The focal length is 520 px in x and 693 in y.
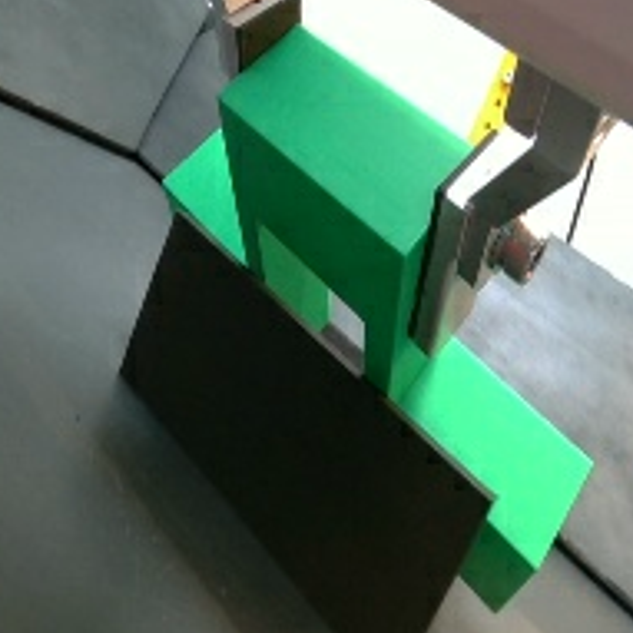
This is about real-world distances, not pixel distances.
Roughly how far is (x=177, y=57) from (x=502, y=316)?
399mm

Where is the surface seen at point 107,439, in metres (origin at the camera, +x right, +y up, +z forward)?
(-0.061, -0.027, 0.149)

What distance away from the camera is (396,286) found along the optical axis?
158mm

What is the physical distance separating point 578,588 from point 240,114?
0.879 ft

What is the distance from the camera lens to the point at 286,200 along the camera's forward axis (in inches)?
7.16

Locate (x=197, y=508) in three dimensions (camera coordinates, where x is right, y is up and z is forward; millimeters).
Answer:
(-35, -42, 149)

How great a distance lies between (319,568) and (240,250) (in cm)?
13.8

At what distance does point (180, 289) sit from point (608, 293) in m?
0.38

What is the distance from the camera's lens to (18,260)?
20.4 cm

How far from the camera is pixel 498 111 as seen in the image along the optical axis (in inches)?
21.29

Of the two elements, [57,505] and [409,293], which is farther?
[409,293]

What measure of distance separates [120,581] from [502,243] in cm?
11.5

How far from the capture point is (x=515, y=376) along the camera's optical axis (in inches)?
15.18

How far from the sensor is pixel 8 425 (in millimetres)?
130

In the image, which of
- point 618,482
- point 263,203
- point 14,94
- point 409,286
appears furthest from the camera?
point 14,94

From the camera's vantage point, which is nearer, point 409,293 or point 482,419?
point 409,293

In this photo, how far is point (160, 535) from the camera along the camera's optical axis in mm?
132

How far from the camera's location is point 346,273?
0.18 m

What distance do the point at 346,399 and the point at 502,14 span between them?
8.2 cm

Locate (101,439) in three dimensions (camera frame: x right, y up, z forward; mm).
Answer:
(-62, -27, 148)

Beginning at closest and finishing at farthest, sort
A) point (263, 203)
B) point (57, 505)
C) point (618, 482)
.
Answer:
point (57, 505) < point (263, 203) < point (618, 482)

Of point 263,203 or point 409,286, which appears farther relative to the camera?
point 263,203

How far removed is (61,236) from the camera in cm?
24.8
